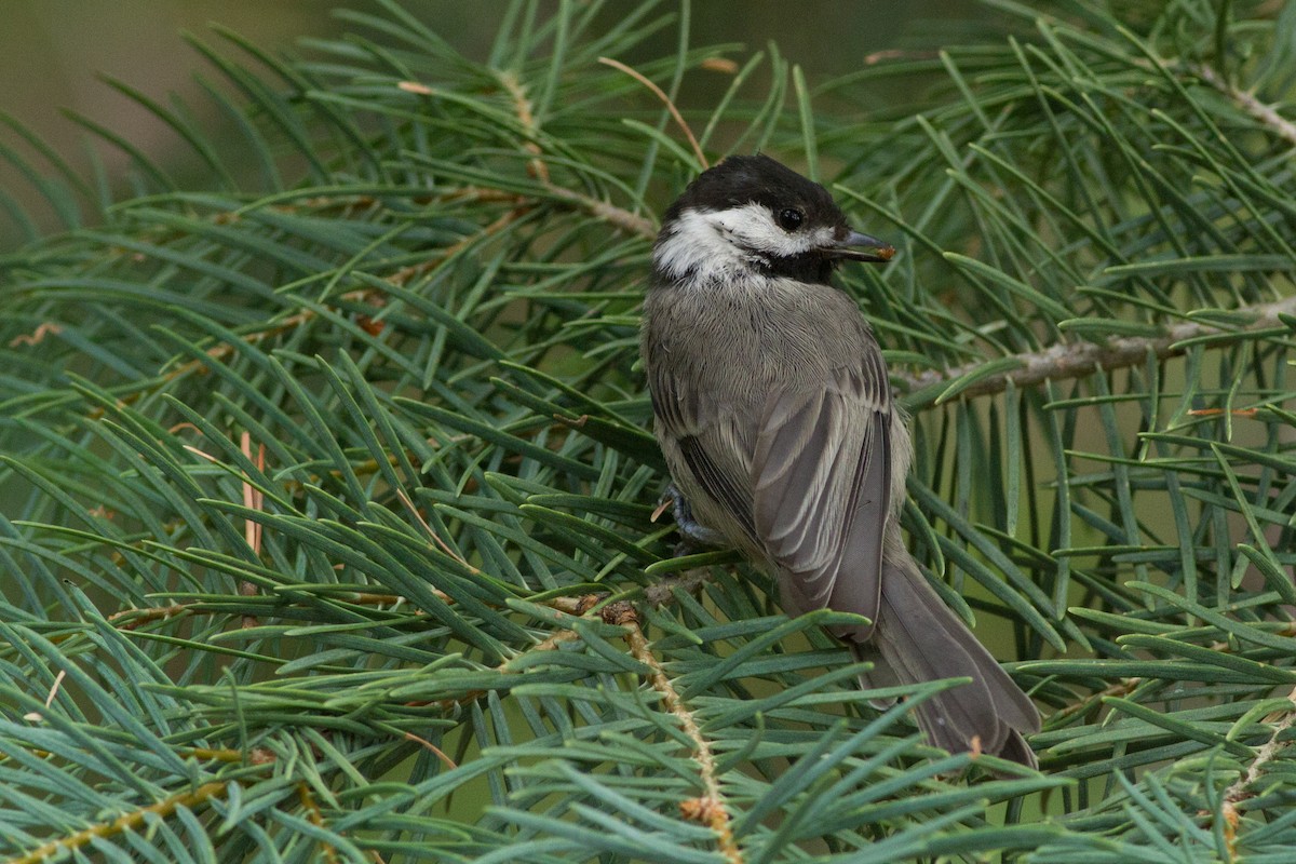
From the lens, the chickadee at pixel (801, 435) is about 32.9cm away.
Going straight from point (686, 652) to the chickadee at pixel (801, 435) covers 7.8cm.
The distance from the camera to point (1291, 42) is 35.8cm.
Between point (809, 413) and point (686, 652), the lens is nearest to point (686, 652).
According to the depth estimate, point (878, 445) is 32.5cm from the camera.
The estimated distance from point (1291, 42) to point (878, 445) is 12.4cm.
